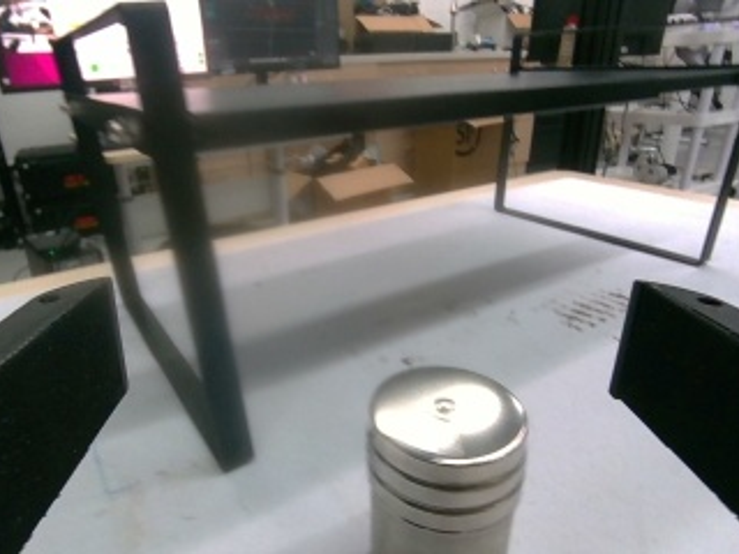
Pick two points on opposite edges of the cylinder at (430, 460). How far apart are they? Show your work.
True size: about 3.9 cm
Endpoints: (368, 460), (525, 460)
Apparent size = 525 - 368 = 157 px
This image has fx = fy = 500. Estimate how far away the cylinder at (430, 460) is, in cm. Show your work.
Depth = focal length * true size / apparent size = 500 * 3.9 / 157 = 12.4 cm
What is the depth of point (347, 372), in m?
0.284
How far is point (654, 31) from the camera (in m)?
2.085
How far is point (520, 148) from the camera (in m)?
3.199
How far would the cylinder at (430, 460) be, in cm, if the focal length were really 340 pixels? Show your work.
Depth = focal length * true size / apparent size = 340 * 3.9 / 157 = 8.4 cm
